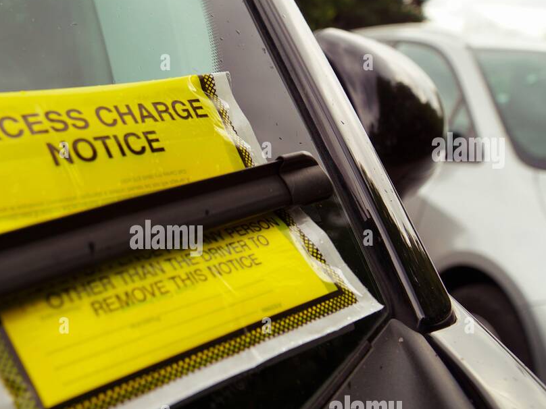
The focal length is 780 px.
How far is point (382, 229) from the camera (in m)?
0.62
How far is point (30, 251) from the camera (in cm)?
45.3
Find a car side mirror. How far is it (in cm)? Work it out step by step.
Pixel: (389, 104)
Endpoints: (342, 30), (430, 174)
Apparent span = √((430 - 342)² + (174 - 30)²) = 169 px
Real span ≈ 17.0 cm
Depth = focal length × real span / apparent span = 780 × 17.0 / 169 = 78.5 cm
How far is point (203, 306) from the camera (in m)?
0.50
